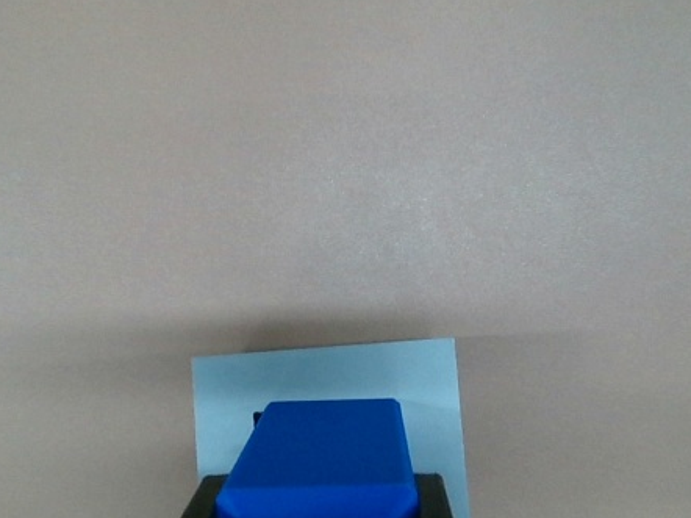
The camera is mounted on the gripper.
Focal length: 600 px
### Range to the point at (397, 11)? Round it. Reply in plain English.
28 centimetres or so.

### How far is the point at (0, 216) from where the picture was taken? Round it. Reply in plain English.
Approximately 29 centimetres.

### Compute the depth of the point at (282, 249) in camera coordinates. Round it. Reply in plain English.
28 centimetres, roughly.

